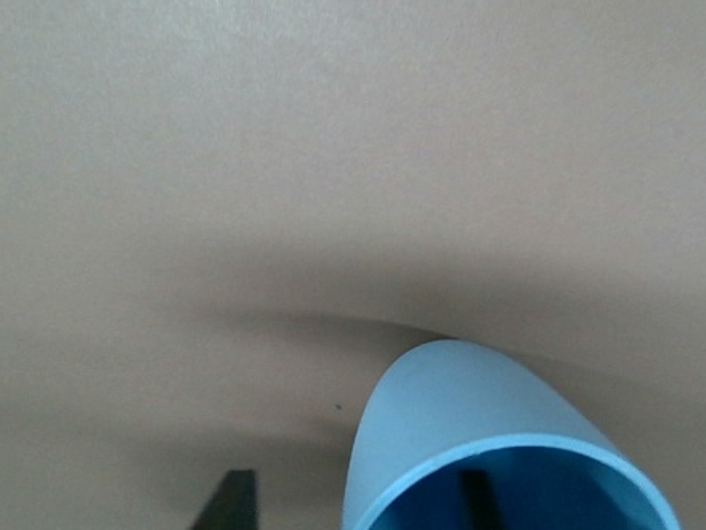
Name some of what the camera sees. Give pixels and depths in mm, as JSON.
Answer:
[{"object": "blue cup", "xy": [438, 413], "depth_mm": 149}]

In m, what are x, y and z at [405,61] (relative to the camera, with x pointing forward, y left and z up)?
(0.204, -0.017, 0.067)

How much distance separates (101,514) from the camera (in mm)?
242

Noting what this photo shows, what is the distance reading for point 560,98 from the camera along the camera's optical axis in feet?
0.68

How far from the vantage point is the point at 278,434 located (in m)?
0.23

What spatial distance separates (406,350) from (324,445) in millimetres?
49

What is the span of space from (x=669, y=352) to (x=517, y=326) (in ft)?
0.20

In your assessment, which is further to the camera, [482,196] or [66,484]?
[66,484]

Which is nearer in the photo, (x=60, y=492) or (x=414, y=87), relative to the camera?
(x=414, y=87)

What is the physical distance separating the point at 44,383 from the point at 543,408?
0.18 m

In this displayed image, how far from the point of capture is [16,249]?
0.22 meters

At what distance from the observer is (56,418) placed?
0.765 ft

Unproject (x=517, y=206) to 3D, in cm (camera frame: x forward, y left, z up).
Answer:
(21.5, -5.8, 2.1)

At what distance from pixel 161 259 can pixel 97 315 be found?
3.1 cm

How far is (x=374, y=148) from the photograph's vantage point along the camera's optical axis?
211mm

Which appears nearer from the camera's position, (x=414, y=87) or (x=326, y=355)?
(x=414, y=87)

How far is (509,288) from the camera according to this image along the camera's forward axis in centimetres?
22.2

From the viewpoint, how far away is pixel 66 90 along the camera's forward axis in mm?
207
